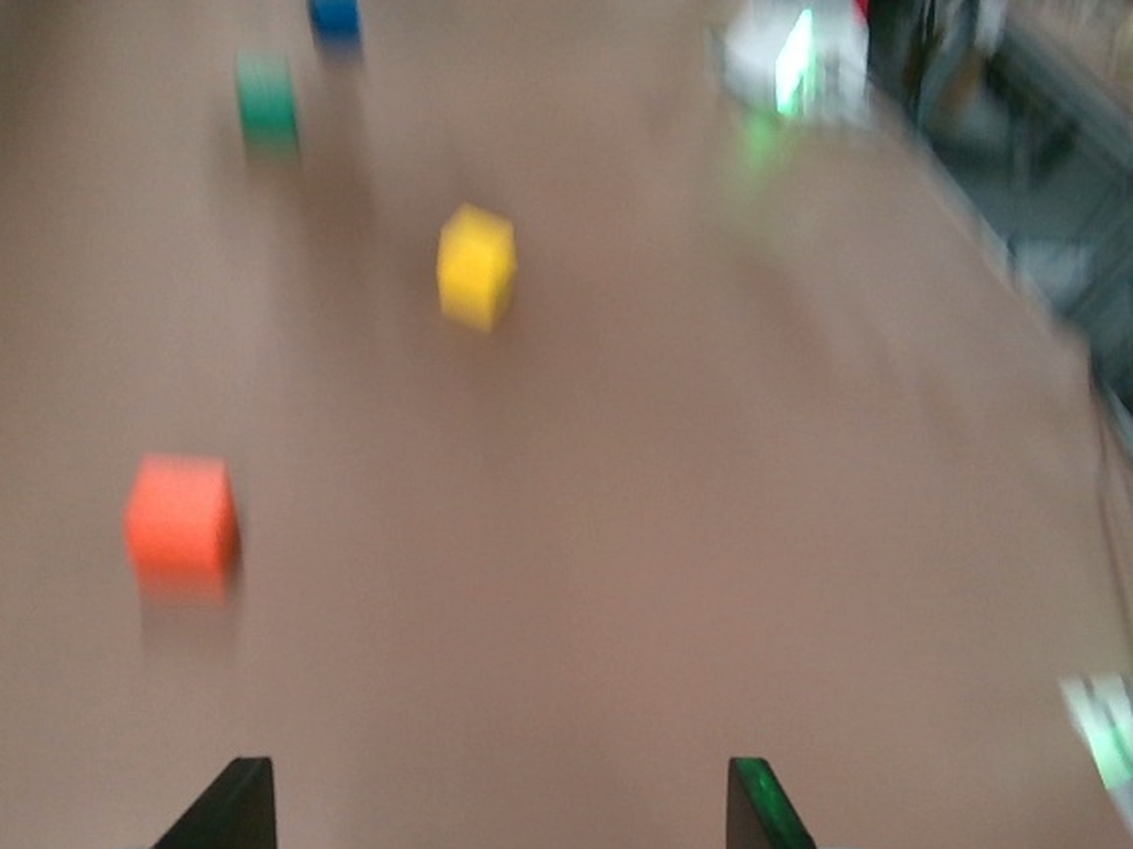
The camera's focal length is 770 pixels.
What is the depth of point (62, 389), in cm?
54.6
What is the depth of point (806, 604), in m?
0.57
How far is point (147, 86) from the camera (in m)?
0.80
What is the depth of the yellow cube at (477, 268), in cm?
66.6
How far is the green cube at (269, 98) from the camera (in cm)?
74.1
